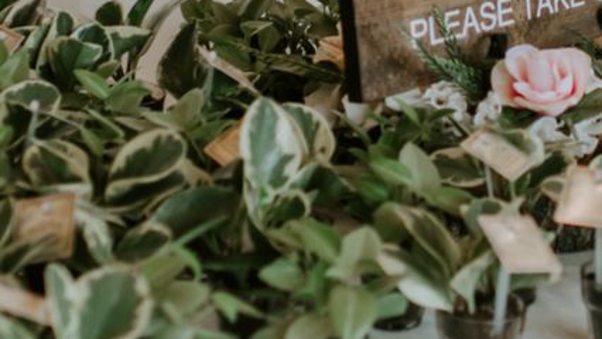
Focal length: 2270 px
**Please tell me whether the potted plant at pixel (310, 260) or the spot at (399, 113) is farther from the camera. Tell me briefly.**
That's the spot at (399, 113).

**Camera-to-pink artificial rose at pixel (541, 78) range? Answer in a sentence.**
The camera is 1.7 m from the pink artificial rose at pixel (541, 78).

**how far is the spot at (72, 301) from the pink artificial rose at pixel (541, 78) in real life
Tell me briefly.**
That's roughly 0.4 m.

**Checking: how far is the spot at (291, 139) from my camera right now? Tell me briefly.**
Maybe 1.5 m.

